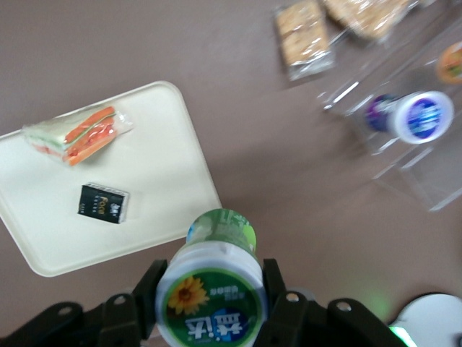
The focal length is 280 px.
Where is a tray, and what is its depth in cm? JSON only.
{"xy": [165, 181], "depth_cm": 48.9}
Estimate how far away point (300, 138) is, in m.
0.474
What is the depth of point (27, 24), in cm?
42.6
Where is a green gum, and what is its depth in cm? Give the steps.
Position in the image: (214, 281)
Edges: (162, 277), (262, 277)
Apparent size = 262 − 162 = 100 px
True size ≈ 4.5 cm
Depth = focal length × true size / apparent size = 280 × 4.5 / 100 = 12.6 cm
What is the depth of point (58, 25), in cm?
42.7
